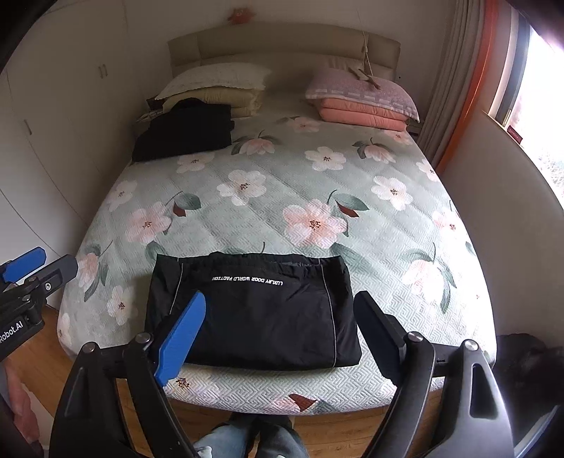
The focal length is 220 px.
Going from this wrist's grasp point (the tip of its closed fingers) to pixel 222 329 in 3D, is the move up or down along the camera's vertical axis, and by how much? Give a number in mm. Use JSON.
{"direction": "down", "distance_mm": 179}

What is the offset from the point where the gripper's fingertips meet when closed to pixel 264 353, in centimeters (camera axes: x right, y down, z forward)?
(-4.0, 22.5, 29.0)

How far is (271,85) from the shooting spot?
149.2cm

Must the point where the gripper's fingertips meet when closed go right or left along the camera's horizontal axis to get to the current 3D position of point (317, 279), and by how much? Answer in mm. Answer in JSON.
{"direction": "right", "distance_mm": 94}

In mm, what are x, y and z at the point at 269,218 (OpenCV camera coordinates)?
(-44, -50, 754)

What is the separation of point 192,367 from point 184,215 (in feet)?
1.758

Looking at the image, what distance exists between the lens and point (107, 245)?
2.210 feet

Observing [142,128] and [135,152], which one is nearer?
[135,152]

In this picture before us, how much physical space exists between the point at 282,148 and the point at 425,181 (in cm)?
76.6

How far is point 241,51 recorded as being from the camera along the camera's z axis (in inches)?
51.00

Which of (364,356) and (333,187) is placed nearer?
(364,356)

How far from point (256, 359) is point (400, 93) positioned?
63.47 inches

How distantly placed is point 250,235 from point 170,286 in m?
0.308

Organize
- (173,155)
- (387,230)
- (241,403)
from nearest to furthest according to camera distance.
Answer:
(241,403), (387,230), (173,155)

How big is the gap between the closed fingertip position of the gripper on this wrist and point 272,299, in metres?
0.377

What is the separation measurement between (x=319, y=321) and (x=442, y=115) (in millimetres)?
1872

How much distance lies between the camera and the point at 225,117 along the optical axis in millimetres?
1082

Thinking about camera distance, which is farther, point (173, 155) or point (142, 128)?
point (142, 128)

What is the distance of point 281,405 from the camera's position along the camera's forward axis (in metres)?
0.422

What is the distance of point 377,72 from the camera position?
1.347 m

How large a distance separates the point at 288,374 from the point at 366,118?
139.7 cm

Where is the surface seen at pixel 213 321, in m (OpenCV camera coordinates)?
(-0.155, 0.199, 0.444)

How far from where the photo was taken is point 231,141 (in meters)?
1.046

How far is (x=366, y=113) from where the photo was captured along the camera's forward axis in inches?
44.98

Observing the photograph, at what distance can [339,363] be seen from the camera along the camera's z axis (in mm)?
429

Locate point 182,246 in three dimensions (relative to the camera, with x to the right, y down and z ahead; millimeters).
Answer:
(-337, 47, 679)

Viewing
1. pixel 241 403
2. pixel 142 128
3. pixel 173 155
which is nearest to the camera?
pixel 241 403
